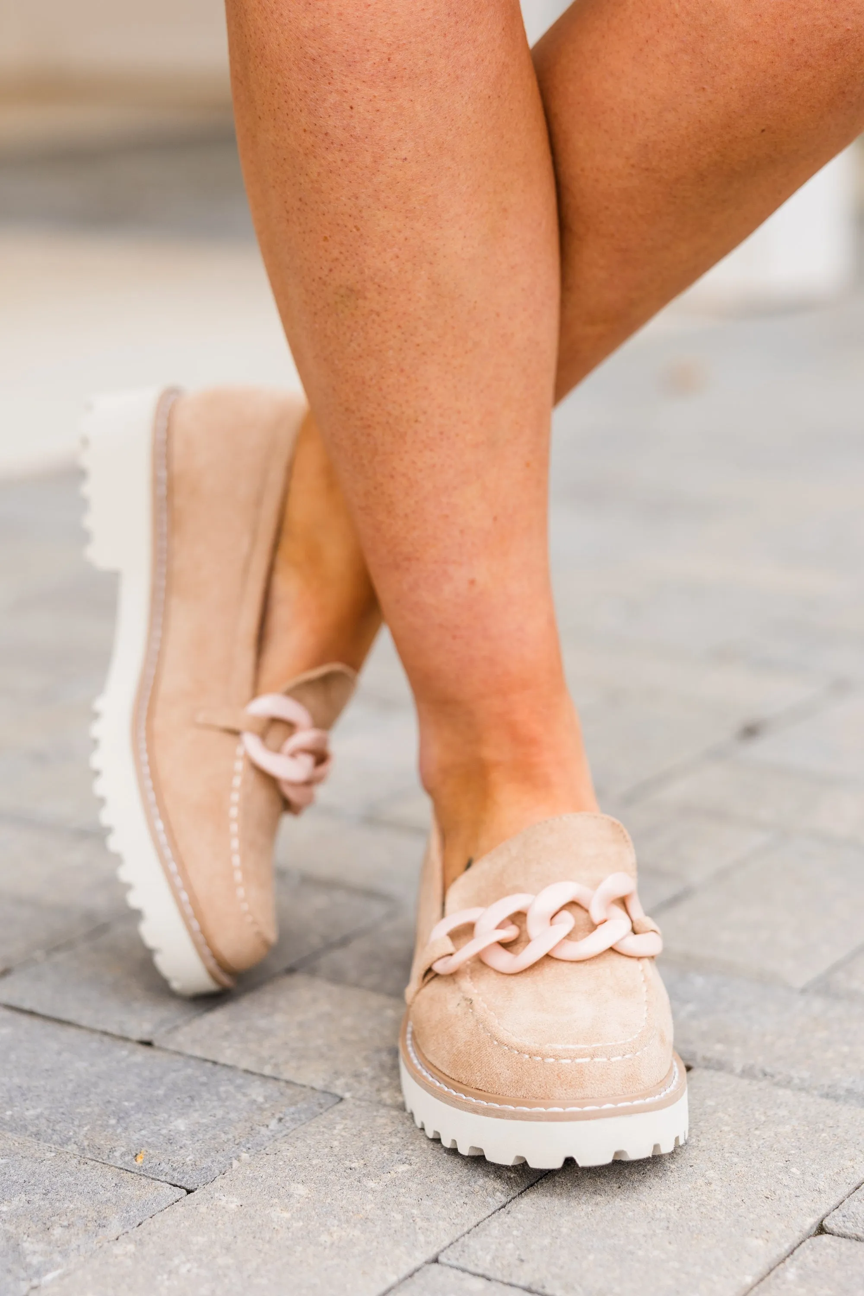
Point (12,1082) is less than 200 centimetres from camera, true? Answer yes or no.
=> yes
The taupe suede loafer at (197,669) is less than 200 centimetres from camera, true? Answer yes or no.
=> yes
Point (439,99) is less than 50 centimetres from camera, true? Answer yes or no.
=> no
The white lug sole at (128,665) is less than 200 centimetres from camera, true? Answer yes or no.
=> yes
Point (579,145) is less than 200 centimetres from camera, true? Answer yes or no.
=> yes
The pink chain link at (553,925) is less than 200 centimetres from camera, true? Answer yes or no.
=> yes
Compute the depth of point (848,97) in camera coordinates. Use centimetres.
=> approximately 90.7 centimetres
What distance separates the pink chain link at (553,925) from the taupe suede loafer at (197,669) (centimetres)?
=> approximately 21.0 centimetres
